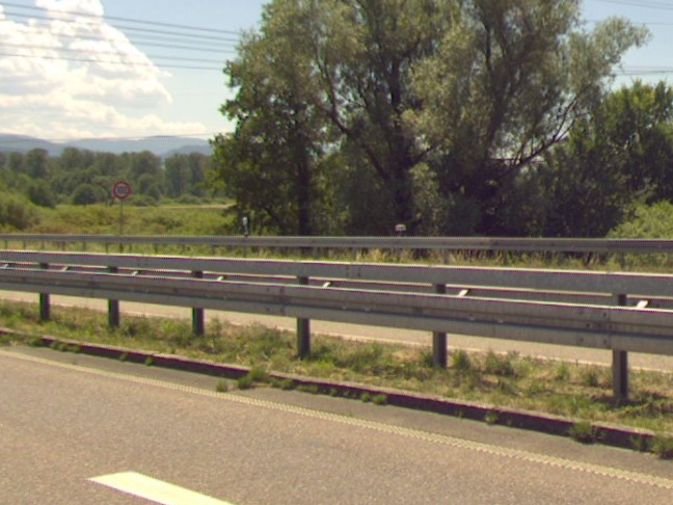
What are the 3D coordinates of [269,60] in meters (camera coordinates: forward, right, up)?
(42.10, -2.55, 7.42)

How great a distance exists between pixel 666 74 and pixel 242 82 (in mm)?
22766

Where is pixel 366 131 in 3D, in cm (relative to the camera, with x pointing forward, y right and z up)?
(4355, 129, 490)

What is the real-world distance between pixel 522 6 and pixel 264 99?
1330 cm

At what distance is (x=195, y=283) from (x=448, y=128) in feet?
95.4

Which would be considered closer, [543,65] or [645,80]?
[543,65]

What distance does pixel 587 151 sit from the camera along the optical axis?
45.4 meters

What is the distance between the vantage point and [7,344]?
12.0 metres

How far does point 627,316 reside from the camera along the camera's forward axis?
23.5ft

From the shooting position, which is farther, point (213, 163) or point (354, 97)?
point (213, 163)

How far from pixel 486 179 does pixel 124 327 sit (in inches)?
1357

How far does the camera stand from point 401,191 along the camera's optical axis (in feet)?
157

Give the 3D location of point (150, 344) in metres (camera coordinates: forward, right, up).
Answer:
(11.02, -1.81, -0.89)

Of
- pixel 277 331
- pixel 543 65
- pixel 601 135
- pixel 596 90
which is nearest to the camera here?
pixel 277 331

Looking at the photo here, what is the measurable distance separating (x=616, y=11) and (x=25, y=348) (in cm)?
3682

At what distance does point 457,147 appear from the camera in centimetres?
4154

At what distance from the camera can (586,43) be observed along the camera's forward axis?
45.0m

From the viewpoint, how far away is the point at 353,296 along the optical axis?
31.5 feet

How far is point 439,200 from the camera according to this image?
41237 millimetres

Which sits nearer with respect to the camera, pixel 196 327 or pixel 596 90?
pixel 196 327

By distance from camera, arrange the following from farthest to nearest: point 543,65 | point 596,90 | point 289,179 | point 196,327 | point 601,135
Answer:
point 601,135
point 289,179
point 543,65
point 596,90
point 196,327

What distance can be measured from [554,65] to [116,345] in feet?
120

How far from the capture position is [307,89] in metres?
43.1
